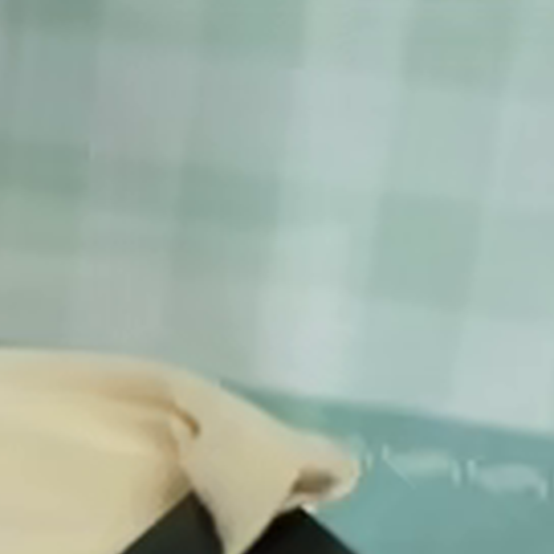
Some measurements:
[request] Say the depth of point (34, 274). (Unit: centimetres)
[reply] 39.2 centimetres.
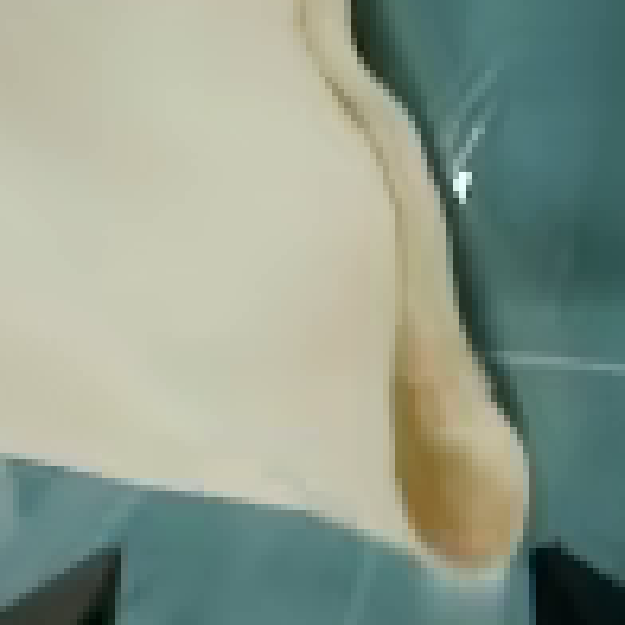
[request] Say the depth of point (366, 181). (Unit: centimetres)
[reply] 19.7 centimetres.
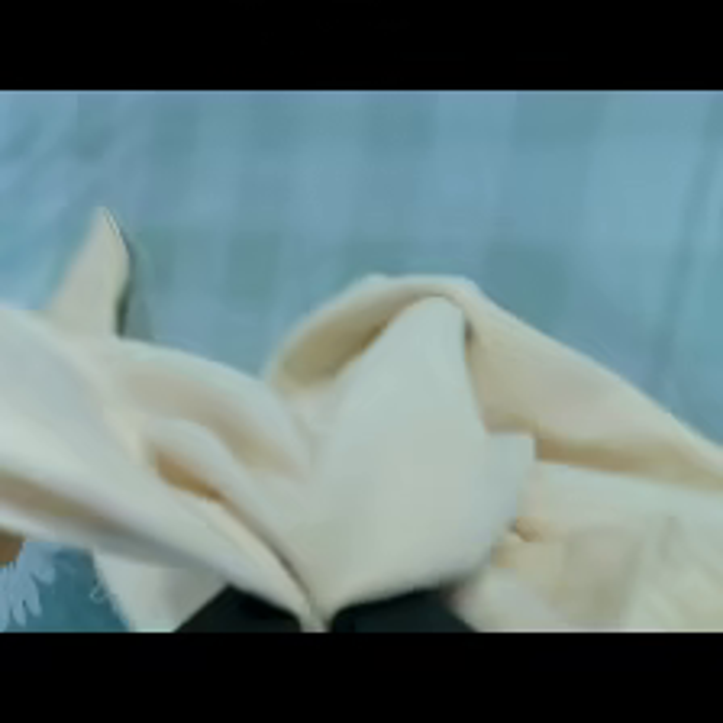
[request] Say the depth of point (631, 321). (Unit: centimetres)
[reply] 28.9 centimetres.
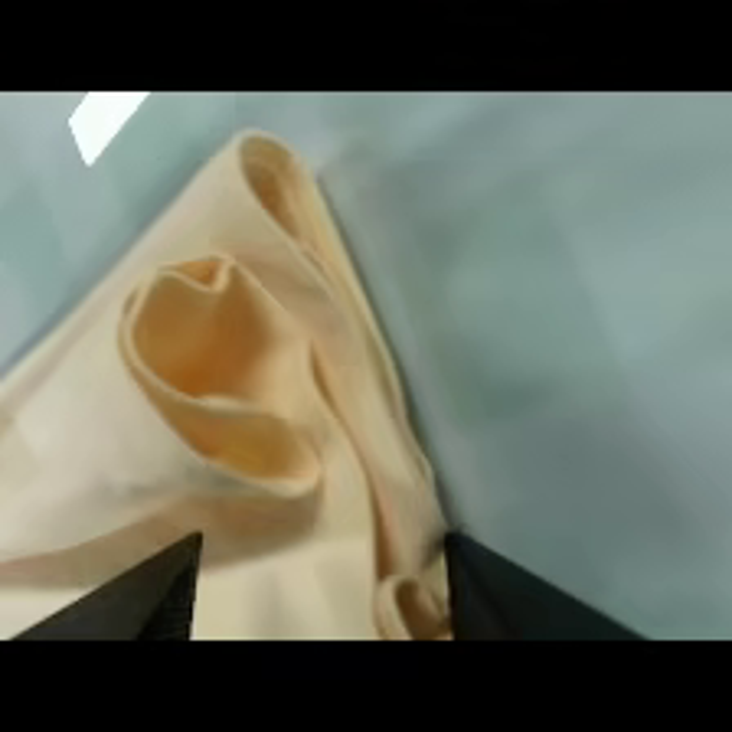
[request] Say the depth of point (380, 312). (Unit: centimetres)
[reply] 17.1 centimetres.
